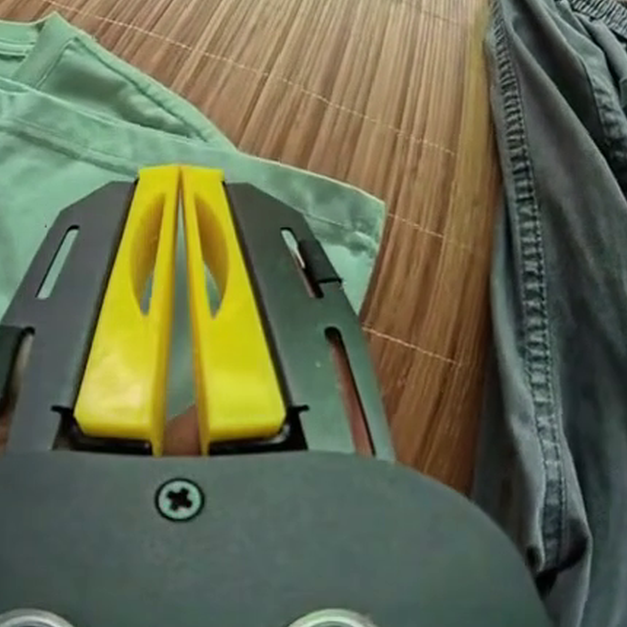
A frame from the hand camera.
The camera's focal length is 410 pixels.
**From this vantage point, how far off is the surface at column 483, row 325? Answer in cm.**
About 24.6 centimetres

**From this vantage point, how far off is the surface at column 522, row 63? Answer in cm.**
About 22.7 centimetres

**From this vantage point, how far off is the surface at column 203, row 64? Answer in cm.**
About 21.4 centimetres

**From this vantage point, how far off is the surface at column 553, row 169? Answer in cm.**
About 21.1 centimetres

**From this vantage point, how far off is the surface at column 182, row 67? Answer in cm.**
About 21.0 centimetres

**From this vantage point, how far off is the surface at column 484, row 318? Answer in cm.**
About 24.7 centimetres

